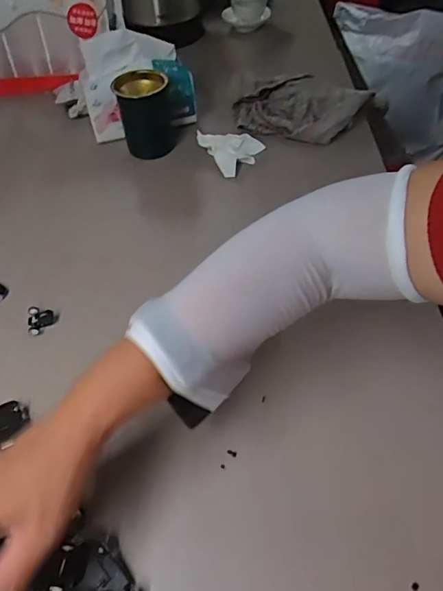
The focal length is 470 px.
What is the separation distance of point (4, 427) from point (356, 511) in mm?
312

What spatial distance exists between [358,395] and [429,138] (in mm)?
1000

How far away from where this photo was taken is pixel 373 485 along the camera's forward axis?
0.386m

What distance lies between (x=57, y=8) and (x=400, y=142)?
2.673 feet

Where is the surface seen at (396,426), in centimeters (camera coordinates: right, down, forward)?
(14.8, 11.1, 39.5)

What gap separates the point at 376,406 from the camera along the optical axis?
1.317 feet

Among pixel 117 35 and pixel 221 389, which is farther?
pixel 117 35

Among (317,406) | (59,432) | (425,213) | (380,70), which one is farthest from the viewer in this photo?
(380,70)

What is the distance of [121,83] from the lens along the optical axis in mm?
645

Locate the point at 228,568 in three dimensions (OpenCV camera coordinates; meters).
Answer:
(0.005, 0.212, 0.362)

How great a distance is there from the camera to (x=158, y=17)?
0.897 meters

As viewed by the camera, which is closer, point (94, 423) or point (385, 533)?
point (94, 423)

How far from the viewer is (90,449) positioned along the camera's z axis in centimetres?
30.6

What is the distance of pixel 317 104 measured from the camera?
0.692 meters

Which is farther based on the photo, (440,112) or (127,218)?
(440,112)

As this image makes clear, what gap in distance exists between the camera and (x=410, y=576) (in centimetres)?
35.7

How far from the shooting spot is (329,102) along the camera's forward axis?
0.691 metres

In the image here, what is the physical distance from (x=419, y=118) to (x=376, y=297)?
3.412ft

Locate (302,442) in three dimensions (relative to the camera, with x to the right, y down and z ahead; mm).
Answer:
(70, 127, 403)

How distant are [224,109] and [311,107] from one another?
0.458ft

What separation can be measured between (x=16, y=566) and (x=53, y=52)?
797 mm

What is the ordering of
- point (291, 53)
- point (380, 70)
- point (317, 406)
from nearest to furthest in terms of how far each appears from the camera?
point (317, 406)
point (291, 53)
point (380, 70)

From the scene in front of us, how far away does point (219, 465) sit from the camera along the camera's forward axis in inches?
15.67
